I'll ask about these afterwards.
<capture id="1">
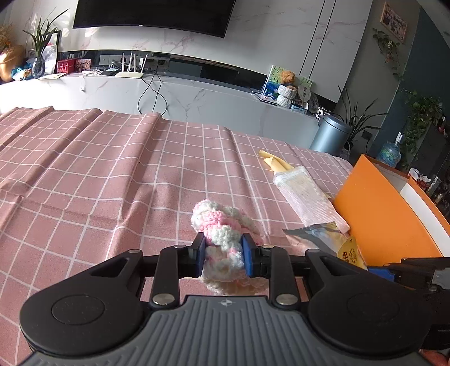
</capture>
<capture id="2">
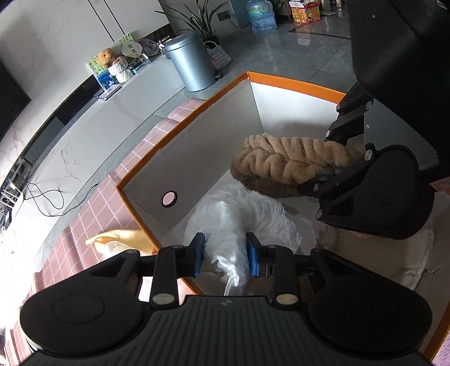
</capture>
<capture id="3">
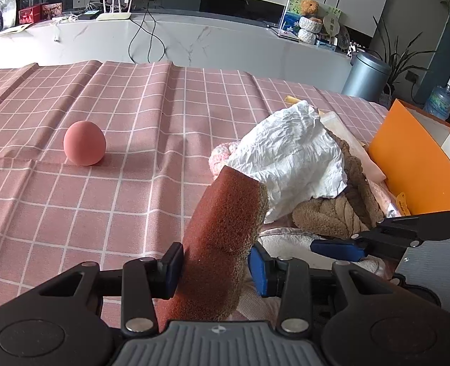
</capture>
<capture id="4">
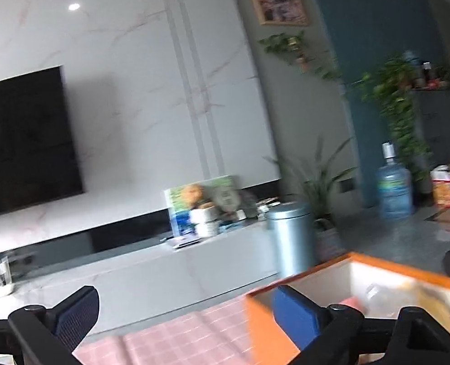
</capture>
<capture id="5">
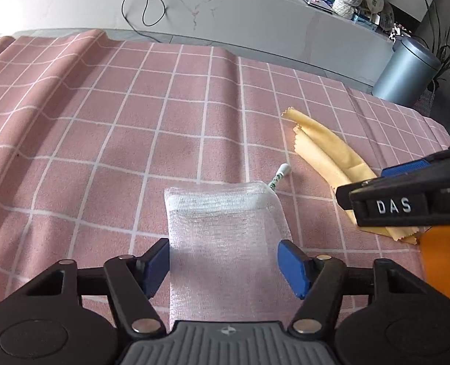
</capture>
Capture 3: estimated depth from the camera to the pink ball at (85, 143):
10.8 inches
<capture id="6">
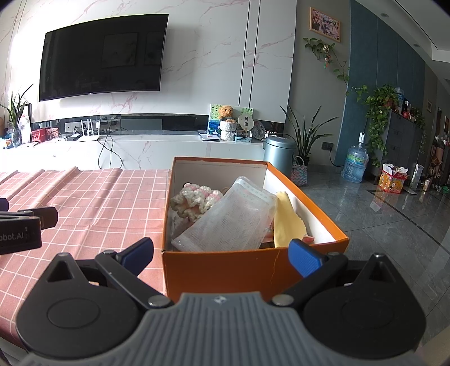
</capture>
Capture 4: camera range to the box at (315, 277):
20.8 inches
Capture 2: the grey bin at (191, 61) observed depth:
46.8 inches
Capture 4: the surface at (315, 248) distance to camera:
69.2 inches
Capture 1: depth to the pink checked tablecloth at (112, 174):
11.1 inches
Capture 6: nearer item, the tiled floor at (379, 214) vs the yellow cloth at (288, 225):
The yellow cloth
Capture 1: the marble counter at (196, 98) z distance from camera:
54.0 inches
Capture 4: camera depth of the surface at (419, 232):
79.8 inches
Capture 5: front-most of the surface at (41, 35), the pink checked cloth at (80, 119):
The pink checked cloth at (80, 119)
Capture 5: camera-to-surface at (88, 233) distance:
6.4 inches
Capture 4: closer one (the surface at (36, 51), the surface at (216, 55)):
The surface at (36, 51)
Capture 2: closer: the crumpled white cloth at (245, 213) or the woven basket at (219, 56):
The crumpled white cloth
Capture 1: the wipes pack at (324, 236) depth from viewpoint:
7.4 inches
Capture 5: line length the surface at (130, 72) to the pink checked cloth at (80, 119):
3.6 inches
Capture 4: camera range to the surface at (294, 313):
4.7 inches
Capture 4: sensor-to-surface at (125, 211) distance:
72.6 inches
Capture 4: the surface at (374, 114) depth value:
104.0 inches
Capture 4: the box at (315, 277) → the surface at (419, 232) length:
75.5 inches
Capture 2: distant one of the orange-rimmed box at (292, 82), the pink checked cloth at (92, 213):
The pink checked cloth
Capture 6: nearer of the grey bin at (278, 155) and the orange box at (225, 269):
The orange box
